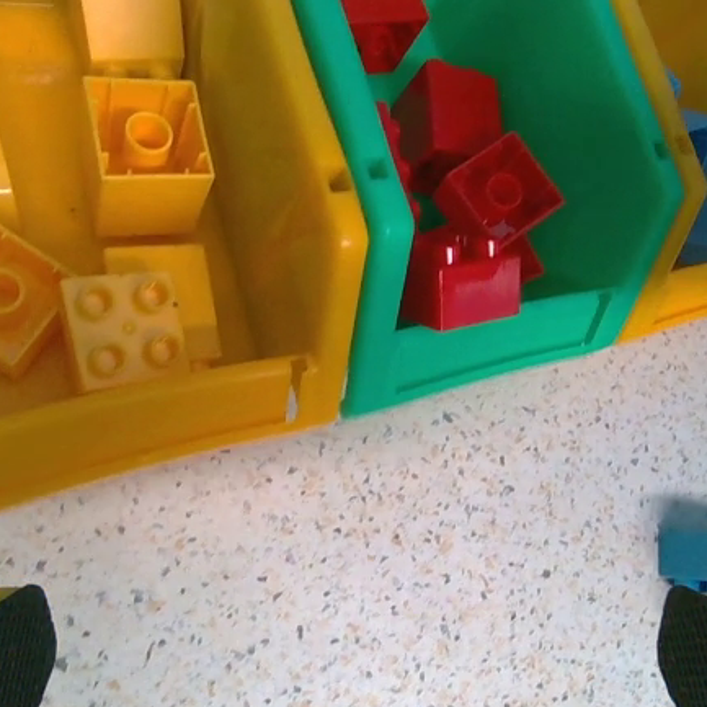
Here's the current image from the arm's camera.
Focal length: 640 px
The red lego at column 498, row 195 is approximately 3.5 cm in width.
As the crow flies, the red lego at column 498, row 195 to the yellow brick at column 124, row 335 is 13.6 cm.
